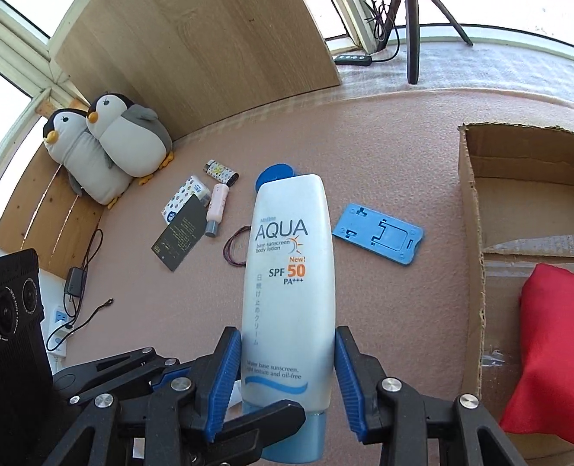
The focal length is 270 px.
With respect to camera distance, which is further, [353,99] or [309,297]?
[353,99]

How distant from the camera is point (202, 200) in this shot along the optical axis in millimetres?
344

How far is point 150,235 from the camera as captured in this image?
405 mm

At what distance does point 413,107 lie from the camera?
0.279 meters

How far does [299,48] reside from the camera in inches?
12.93

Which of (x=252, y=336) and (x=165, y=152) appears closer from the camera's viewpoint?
(x=252, y=336)

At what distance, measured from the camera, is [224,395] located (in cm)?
7.5

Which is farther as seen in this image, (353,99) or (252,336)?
(353,99)

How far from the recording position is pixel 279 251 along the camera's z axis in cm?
12.0

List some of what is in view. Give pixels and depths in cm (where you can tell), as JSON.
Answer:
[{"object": "red pouch", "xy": [561, 350]}, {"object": "open cardboard box", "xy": [472, 242]}, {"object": "pink small bottle", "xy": [215, 207], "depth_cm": 32.3}, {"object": "patterned packet", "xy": [187, 194], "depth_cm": 34.8}, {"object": "tube", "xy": [290, 285], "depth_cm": 11.1}, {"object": "dark card", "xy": [180, 233], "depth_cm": 33.7}]

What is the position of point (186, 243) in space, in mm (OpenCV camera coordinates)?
(-132, 11, 336)

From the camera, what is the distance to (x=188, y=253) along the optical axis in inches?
13.11

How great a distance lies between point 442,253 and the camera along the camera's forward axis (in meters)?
0.192

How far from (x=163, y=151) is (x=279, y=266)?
0.476 metres

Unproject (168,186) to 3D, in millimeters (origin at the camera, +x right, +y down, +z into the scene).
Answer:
(-214, -90, 450)

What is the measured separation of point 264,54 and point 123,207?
43.3 cm

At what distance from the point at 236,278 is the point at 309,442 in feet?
0.674

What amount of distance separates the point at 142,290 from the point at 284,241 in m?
0.326
